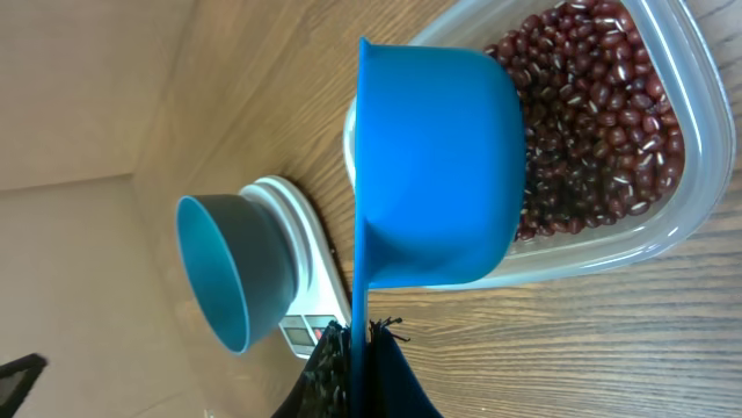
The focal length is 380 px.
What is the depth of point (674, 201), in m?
0.12
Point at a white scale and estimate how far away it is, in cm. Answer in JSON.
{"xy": [320, 305], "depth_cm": 39.1}
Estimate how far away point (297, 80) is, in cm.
36.2
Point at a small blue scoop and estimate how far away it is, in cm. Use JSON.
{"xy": [438, 117], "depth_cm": 10.0}
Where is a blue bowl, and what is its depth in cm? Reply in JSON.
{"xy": [235, 256], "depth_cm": 31.6}
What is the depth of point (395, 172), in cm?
9.7
